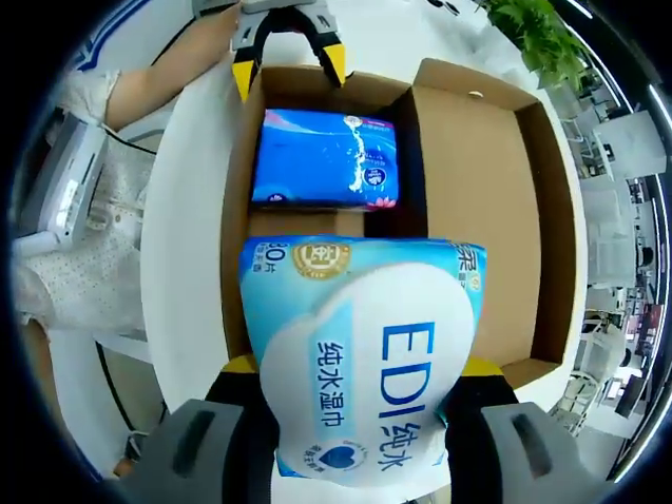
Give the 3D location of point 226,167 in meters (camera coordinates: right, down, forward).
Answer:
(-0.131, -0.100, 0.226)

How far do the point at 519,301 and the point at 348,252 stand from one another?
0.660 feet

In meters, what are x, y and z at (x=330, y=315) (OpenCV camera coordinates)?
(-0.002, 0.018, 0.062)

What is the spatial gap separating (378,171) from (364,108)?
9.2cm

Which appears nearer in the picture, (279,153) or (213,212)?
(279,153)

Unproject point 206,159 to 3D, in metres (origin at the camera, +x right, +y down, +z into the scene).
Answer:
(-0.160, -0.112, 0.220)

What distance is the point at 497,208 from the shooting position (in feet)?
0.534

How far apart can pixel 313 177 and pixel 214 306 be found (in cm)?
17.3

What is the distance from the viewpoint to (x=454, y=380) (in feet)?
0.218

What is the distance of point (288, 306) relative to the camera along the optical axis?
6.4 centimetres

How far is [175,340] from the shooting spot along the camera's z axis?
0.202 meters

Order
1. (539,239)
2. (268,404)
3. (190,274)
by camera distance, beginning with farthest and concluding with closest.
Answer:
1. (190,274)
2. (539,239)
3. (268,404)

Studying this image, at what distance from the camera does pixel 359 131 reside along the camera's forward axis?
19.0cm

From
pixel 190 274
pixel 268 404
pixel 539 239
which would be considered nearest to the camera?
pixel 268 404

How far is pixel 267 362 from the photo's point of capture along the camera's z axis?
64 millimetres

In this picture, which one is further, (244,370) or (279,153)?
(279,153)

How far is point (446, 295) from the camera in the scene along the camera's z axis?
66 millimetres

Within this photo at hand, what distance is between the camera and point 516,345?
154 millimetres

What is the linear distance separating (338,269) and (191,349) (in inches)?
9.86

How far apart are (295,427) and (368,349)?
0.044 metres

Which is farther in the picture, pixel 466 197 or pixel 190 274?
pixel 190 274

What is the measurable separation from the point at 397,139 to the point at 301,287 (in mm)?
204

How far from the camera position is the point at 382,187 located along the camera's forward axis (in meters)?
0.193
